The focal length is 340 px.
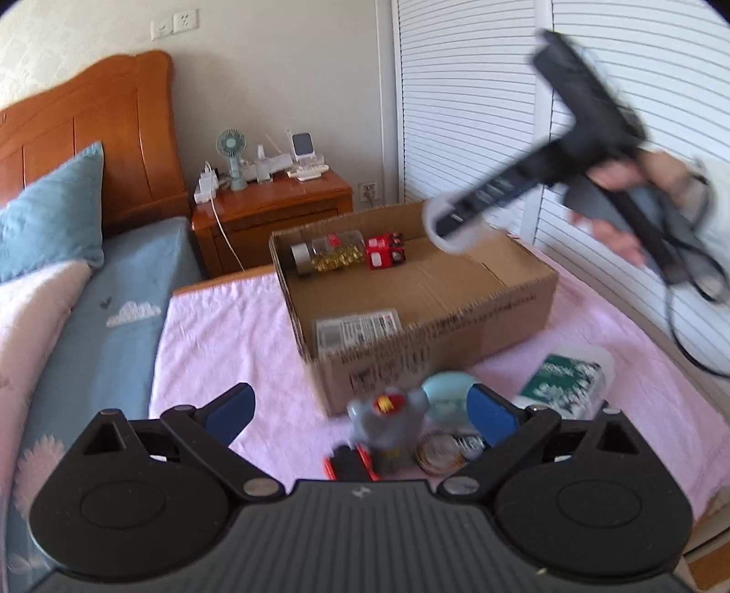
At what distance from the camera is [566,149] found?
0.502 ft

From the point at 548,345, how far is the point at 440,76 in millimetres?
927

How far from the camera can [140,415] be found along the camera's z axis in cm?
37.5

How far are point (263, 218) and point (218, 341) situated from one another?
61.3 cm

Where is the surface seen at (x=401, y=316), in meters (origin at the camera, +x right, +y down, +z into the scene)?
(0.043, 0.011, 0.357)

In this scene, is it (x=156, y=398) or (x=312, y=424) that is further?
(x=156, y=398)

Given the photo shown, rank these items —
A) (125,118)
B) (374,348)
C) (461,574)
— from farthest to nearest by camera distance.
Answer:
1. (125,118)
2. (374,348)
3. (461,574)

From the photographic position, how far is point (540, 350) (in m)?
0.316

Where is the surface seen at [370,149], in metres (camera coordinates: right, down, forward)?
(0.040, -0.639, 1.286)

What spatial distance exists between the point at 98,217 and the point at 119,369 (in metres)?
0.591

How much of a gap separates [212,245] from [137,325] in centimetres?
40.5

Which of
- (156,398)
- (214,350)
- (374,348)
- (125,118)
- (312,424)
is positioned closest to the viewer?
(374,348)

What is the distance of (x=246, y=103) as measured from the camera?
39.80 inches

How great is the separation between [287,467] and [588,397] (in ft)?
0.776

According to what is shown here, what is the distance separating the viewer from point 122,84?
2.325 ft

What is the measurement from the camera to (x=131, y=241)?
82.6cm

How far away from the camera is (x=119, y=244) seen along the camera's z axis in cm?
81.7

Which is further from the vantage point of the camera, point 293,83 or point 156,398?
point 293,83

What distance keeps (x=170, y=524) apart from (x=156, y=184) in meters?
1.120

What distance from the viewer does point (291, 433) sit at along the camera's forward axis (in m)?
0.268

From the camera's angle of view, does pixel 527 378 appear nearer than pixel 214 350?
Yes

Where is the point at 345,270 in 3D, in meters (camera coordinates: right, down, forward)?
(-0.019, -0.047, 0.437)

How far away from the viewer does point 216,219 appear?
0.844 m
